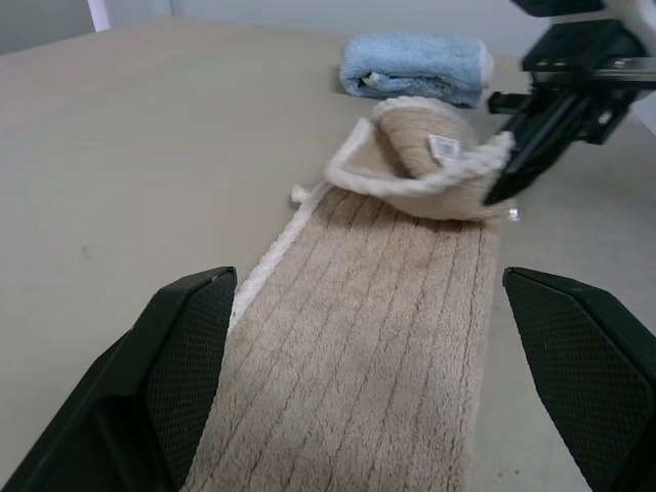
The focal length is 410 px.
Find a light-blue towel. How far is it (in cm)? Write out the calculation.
Pixel: (385, 64)
Edge pixels: (343, 59), (484, 73)
Size in pixels = √((484 − 343)² + (73 − 59)²) = 142 px
True size ≈ 14.8 cm
Distance = focal length × true size ÷ size in pixels = 410 × 14.8 ÷ 142 = 42.7 cm
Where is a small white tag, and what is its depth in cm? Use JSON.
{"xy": [445, 149], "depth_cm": 23.7}
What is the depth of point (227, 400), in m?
0.154
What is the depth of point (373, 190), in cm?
22.1
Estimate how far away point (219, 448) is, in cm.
14.0
